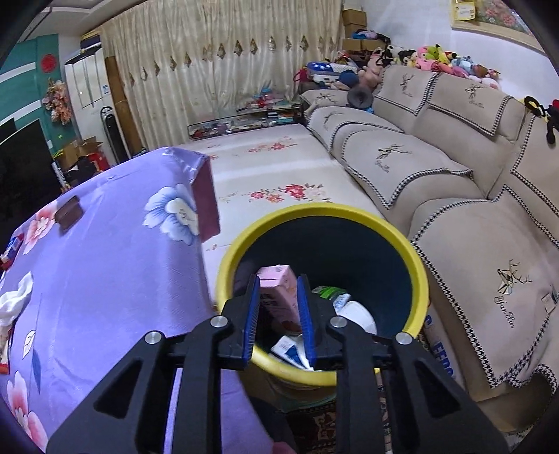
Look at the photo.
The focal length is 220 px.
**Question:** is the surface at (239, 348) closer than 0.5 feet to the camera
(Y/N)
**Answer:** Y

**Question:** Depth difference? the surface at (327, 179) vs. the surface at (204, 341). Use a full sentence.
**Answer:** Seen from the camera, the surface at (327, 179) lies further off than the surface at (204, 341) by about 3.9 feet.

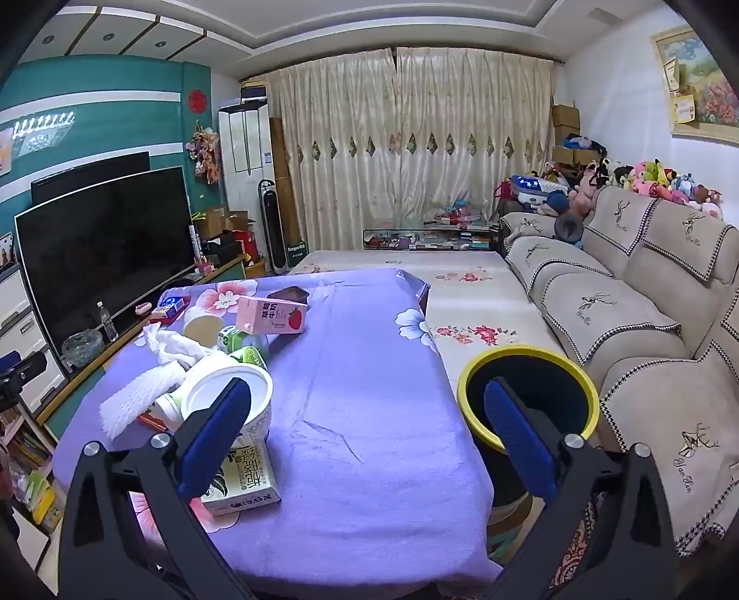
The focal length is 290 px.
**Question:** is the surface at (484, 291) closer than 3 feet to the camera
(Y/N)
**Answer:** N

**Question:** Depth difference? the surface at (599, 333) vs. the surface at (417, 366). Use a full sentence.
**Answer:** Seen from the camera, the surface at (599, 333) lies further off than the surface at (417, 366) by about 1.3 feet.

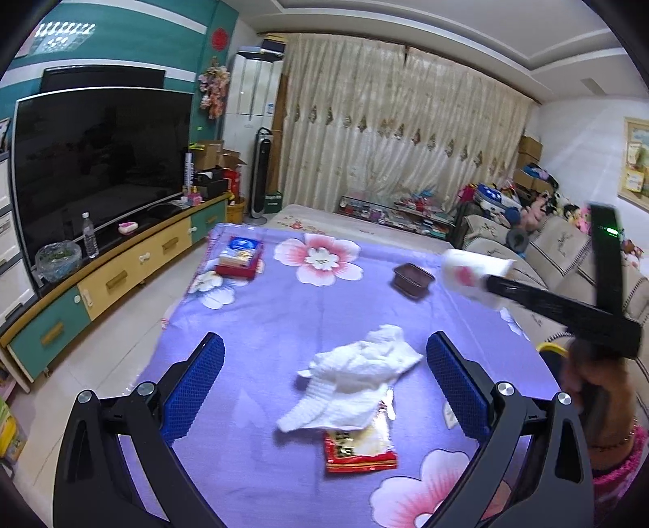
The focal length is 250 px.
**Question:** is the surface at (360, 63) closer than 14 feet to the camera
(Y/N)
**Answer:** Y

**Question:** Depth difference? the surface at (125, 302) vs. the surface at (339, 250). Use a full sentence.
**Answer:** Seen from the camera, the surface at (125, 302) lies further off than the surface at (339, 250) by about 2.2 feet.

